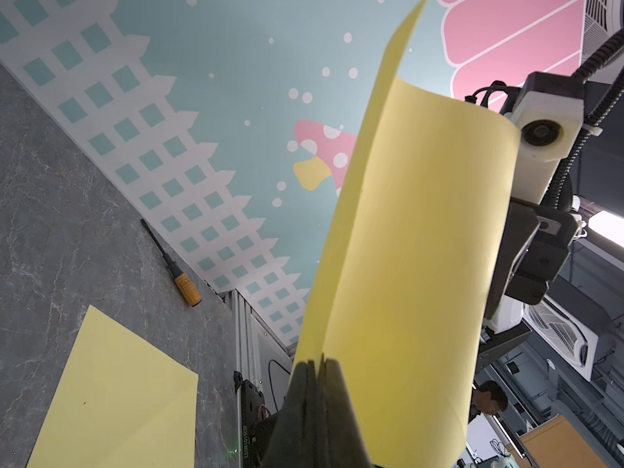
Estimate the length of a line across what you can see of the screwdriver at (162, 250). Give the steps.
True span ≈ 16.1 cm
Edge pixels: (142, 219), (197, 304)
Span in pixels = √((197 - 142)² + (304 - 219)²) = 101 px
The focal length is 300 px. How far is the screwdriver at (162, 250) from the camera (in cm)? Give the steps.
Depth = focal length × true span / span in pixels = 300 × 16.1 / 101 = 47.8 cm
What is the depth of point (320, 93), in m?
0.56
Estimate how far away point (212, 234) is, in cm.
64.6
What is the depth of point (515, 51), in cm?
61.7
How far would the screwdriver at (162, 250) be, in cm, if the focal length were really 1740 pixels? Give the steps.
Depth = focal length × true span / span in pixels = 1740 × 16.1 / 101 = 277.4 cm
